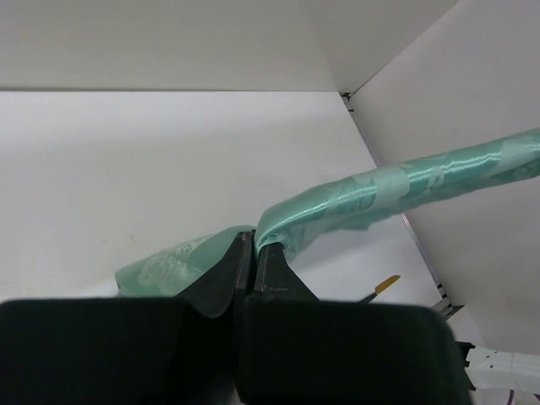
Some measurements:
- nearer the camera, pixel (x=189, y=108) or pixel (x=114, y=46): pixel (x=114, y=46)
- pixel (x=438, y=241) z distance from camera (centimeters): 96.9
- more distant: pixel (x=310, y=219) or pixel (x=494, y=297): pixel (x=494, y=297)
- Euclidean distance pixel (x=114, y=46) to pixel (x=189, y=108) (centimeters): 20.7
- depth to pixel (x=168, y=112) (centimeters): 71.9
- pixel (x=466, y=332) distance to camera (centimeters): 89.9
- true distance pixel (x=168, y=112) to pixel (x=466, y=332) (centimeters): 95.4
